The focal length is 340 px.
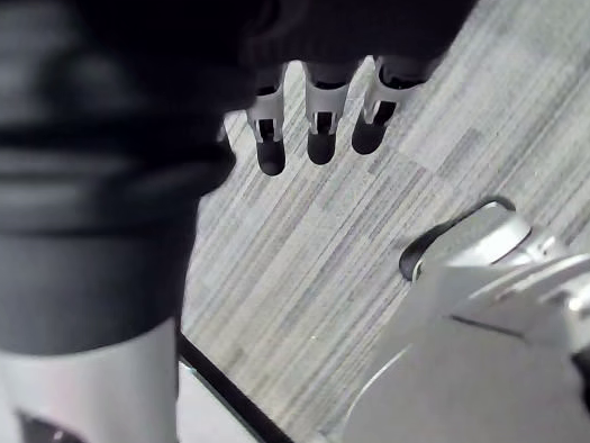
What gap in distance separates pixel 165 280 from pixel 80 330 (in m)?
0.017

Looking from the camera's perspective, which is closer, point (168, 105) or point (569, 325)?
point (168, 105)

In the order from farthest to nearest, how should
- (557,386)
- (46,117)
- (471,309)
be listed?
(471,309) > (557,386) > (46,117)

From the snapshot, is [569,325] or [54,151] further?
[569,325]

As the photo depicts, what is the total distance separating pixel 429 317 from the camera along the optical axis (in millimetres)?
226

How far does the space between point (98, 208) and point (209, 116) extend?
0.024 m

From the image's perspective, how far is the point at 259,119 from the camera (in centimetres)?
16.5

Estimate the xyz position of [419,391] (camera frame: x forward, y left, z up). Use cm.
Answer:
(17.9, -6.6, -9.0)

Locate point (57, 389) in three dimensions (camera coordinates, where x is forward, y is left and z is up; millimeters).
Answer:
(62, 45, -32)

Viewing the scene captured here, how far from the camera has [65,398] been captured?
2.47 inches

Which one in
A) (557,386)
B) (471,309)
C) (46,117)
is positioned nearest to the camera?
(46,117)

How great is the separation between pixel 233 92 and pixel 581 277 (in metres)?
0.199

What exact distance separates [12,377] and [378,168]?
0.823m

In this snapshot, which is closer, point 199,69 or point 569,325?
point 199,69

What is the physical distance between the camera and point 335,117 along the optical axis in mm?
168

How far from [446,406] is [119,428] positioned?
0.498 ft

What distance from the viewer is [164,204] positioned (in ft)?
0.195

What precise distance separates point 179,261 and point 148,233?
0.011m

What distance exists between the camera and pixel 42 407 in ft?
0.205

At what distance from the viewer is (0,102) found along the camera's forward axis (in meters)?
0.046

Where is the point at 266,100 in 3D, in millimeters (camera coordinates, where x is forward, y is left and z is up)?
(151, 13, 53)

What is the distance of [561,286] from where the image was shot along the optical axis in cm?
17.8

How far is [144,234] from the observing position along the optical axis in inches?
2.37
